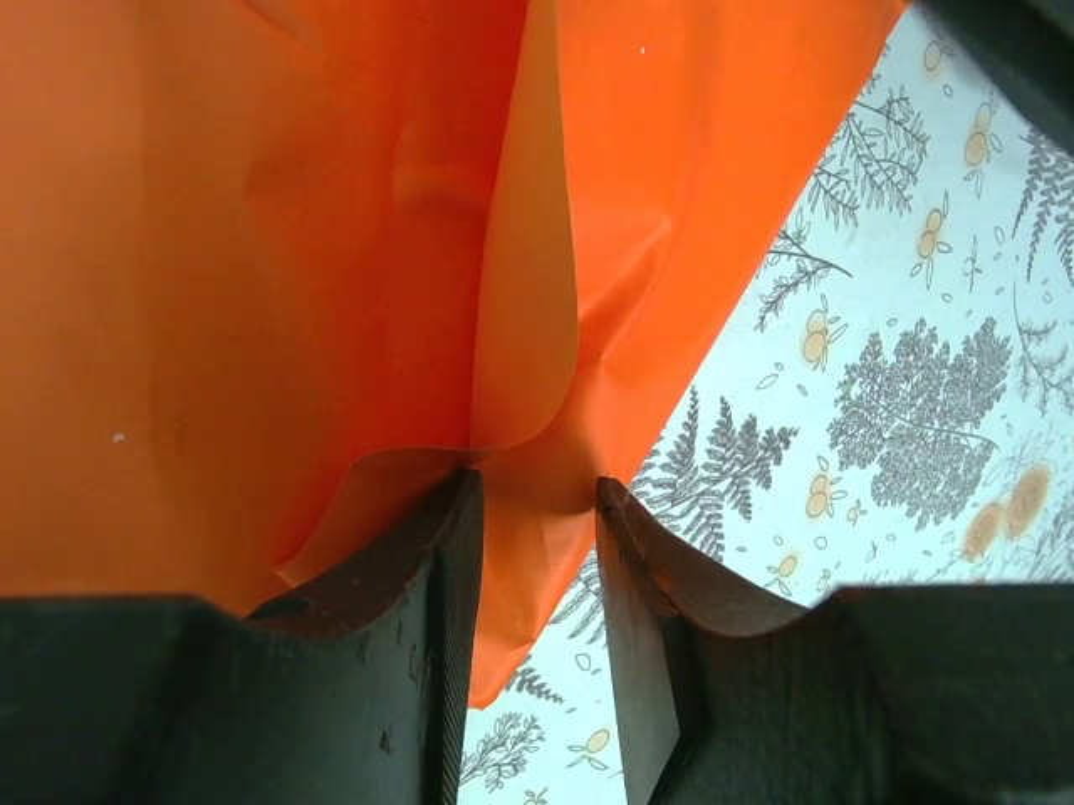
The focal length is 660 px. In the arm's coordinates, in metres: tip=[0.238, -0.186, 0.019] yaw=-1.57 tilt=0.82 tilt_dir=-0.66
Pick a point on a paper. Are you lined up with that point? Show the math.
Paper: at (537, 505)
Going straight down, the gripper lands at: (535, 485)
Offset right in the image ≈ 0.001 m
Offset up in the image ≈ -0.005 m
Image right, in the arm's axes = (cos(yaw), sin(yaw)) = (cos(-1.57), sin(-1.57)) = (0.001, -1.000)
Image up, in the arm's axes = (-sin(yaw), cos(yaw)) = (1.000, 0.001)
Move = offset right × image right + offset up × image up = 0.001 × (0.001, -1.000) + (-0.005) × (1.000, 0.001) = (-0.005, -0.001) m
Goal = tip + move = (0.238, -0.186) + (-0.005, -0.001) = (0.233, -0.187) m
Length of the move = √((-0.005)² + (-0.001)²) = 0.005 m
Lined up (within 0.02 m)? 0.005 < 0.02, so yes
